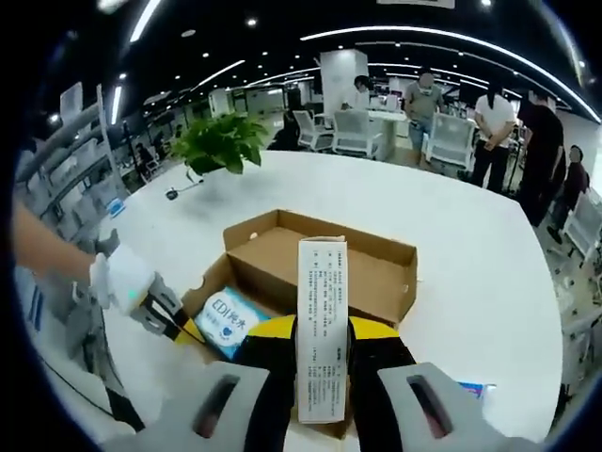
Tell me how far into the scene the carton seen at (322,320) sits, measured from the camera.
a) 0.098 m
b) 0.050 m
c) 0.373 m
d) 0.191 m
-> a
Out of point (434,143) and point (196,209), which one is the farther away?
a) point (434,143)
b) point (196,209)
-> a
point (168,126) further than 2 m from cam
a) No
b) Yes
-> b
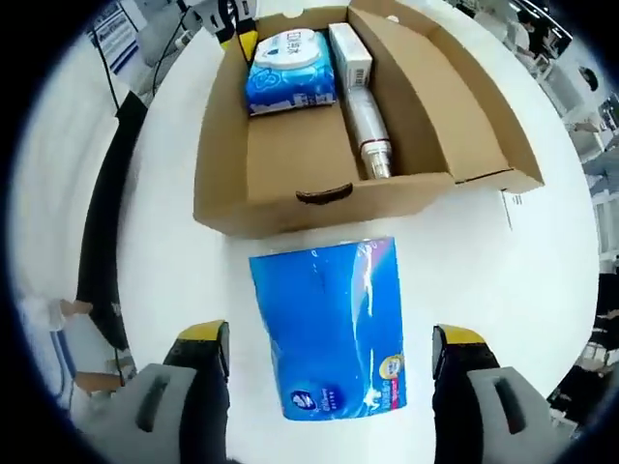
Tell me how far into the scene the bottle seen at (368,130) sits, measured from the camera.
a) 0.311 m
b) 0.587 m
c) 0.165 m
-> c
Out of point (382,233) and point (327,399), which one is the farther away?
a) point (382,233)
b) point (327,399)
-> a
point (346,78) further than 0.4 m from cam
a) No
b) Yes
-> a
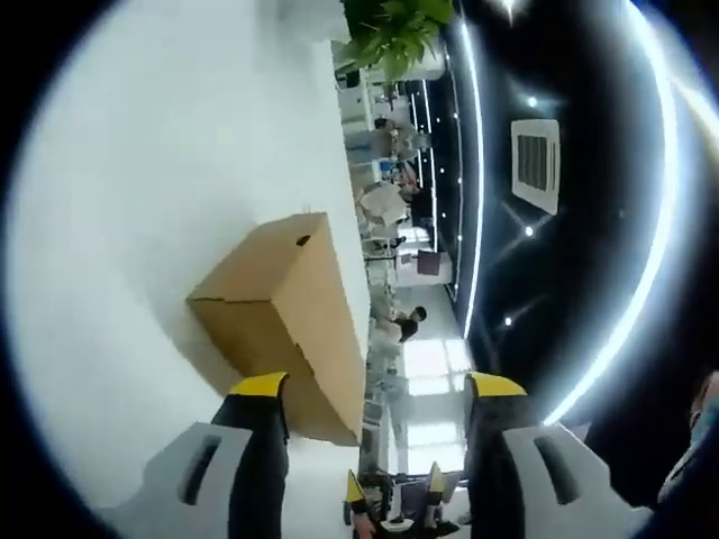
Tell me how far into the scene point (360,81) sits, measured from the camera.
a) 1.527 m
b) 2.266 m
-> b
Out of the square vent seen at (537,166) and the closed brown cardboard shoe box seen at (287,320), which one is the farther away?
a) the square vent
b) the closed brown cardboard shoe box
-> a
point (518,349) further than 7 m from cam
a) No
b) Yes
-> a
